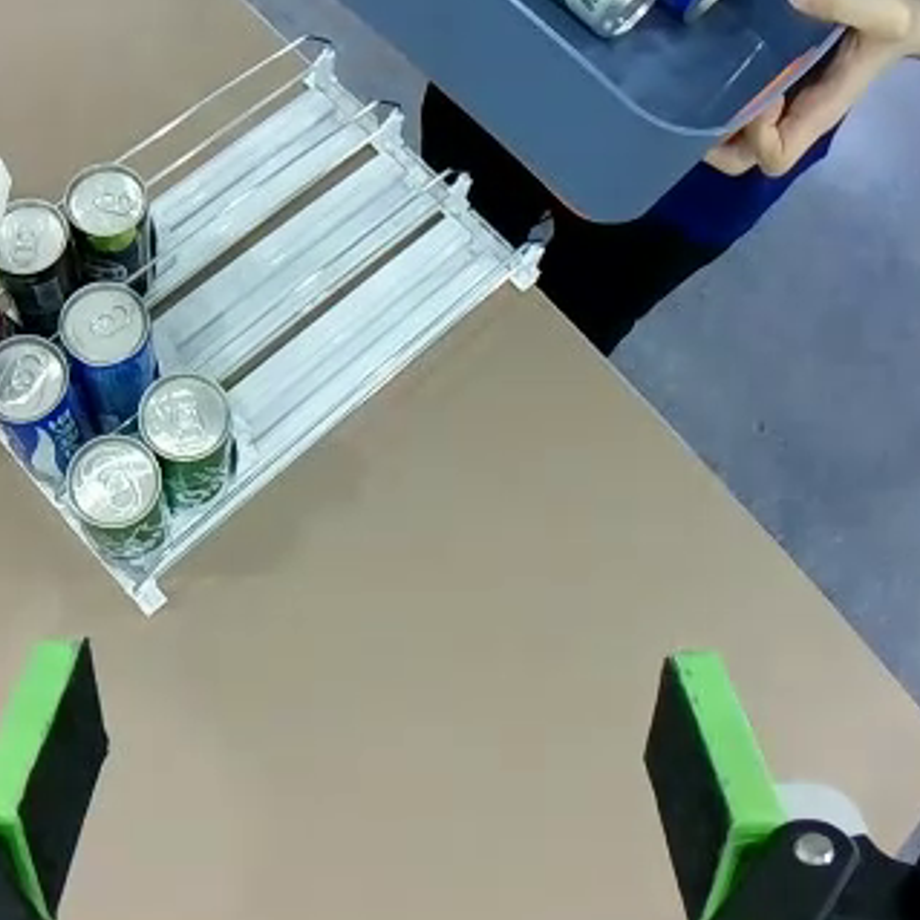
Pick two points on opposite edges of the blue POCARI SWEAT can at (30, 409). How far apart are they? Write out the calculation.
Actual span ~ 4.6 cm
Edge pixels: (3, 431), (67, 381)
Span in pixels = sqrt((67 - 3)**2 + (431 - 381)**2) = 81 px
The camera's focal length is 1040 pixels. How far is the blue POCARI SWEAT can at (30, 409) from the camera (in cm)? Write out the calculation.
Distance from the camera = focal length * actual span / span in pixels = 1040 * 4.6 / 81 = 59.1 cm
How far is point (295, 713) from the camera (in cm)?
64.7
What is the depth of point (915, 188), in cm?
201.7
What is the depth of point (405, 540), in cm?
69.5
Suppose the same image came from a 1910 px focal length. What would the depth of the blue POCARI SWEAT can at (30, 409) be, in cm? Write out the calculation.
Distance from the camera = focal length * actual span / span in pixels = 1910 * 4.6 / 81 = 108.5 cm
